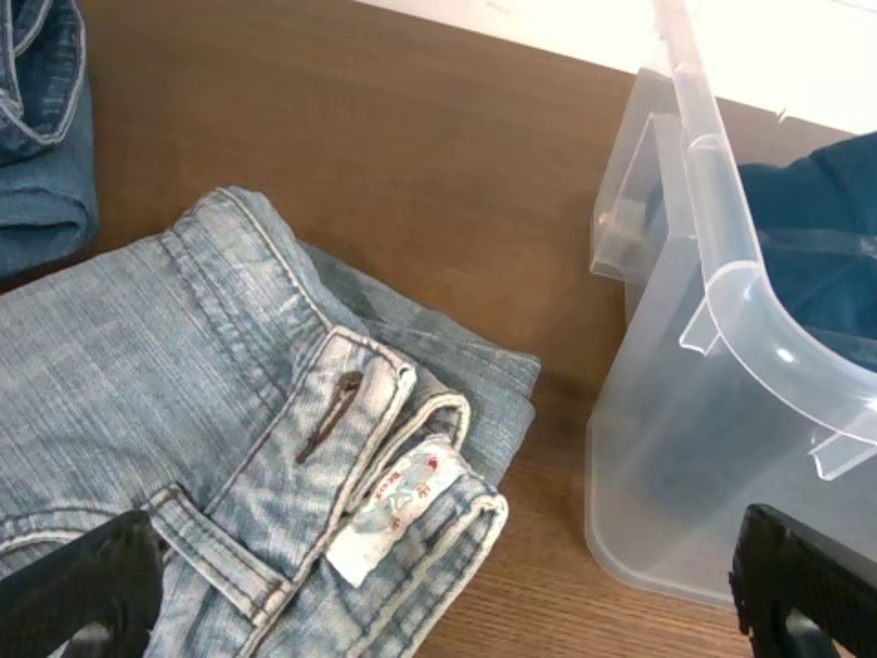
- If the gripper is at the image centre, which way, left or right, must it move in the image to reach the light denim near 125,392? Return JSON.
- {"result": "left"}
- Suppose the image is mirrored across its vertical midline. Is the container near 740,419 then right or left of centre? Return JSON.
- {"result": "left"}
